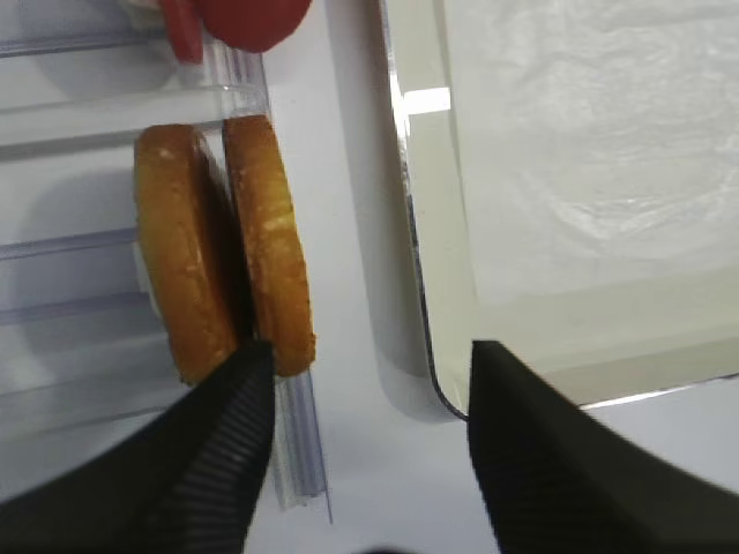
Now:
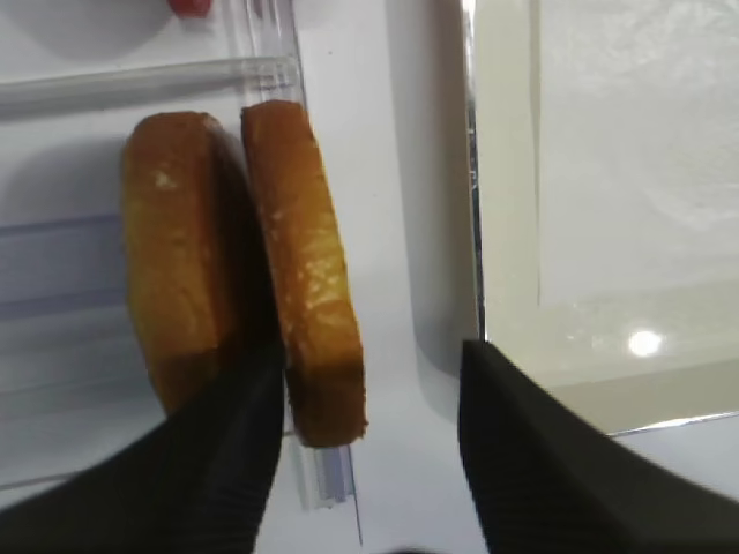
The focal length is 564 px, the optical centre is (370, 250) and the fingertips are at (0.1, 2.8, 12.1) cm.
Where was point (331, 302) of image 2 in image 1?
[282, 230]
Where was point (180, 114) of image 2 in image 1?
[177, 124]
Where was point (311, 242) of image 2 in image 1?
[268, 189]
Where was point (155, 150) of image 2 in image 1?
[160, 136]
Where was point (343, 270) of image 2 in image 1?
[291, 210]
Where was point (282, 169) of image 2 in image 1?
[249, 143]
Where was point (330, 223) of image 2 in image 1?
[282, 178]
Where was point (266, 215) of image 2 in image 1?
[237, 174]
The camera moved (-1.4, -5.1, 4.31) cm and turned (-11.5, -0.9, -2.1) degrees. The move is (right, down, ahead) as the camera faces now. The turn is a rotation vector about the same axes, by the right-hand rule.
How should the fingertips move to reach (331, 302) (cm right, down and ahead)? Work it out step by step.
Match in image 1: (282, 230)
Lens distortion: small
Corrected for the turn = (282, 230) rotated by (11.5, 0.9, 2.1) degrees = (292, 111)
Shift in y = 111 − 302 = -191 px
Pixels from centre = 111 − 250 = -139 px
Depth = (focal length × move down − pixels from centre × move ahead) ÷ shift = (564 × (-5.1) − (-139) × 4.31) ÷ (-191) = (-2876.4 − (-599.09)) ÷ (-191) = -2277.31 ÷ (-191) = 11.9 cm
Right of the camera = (x − centre x) × depth ÷ focal length = (331 − 370) × 11.9 ÷ 564 = -0.8 cm
Down from the camera = (y − centre y) × depth ÷ focal length = (302 − 250) × 11.9 ÷ 564 = 1.1 cm
From the fingertips = (right, down, depth) − fingertips = (-0.8, 1.1, 11.9) − (0.1, 2.8, 12.1) = (-0.9, -1.7, -0.2) cm
Between the fingers? maybe
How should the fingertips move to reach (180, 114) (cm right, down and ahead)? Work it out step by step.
Match in image 1: (177, 124)
Lens distortion: small
Corrected for the turn = (177, 124) rotated by (11.5, 0.9, 2.1) degrees = (181, -9)
Shift in y = -9 − 114 = -123 px
Pixels from centre = -9 − 250 = -259 px
Depth = (focal length × move down − pixels from centre × move ahead) ÷ shift = (564 × (-5.1) − (-259) × 4.31) ÷ (-123) = (-2876.4 − (-1116.29)) ÷ (-123) = -1760.11 ÷ (-123) = 14.3 cm
Right of the camera = (x − centre x) × depth ÷ focal length = (180 − 370) × 14.3 ÷ 564 = -4.8 cm
Down from the camera = (y − centre y) × depth ÷ focal length = (114 − 250) × 14.3 ÷ 564 = -3.4 cm
From the fingertips = (right, down, depth) − fingertips = (-4.8, -3.4, 14.3) − (0.1, 2.8, 12.1) = (-4.9, -6.2, 2.2) cm
Between the fingers? no
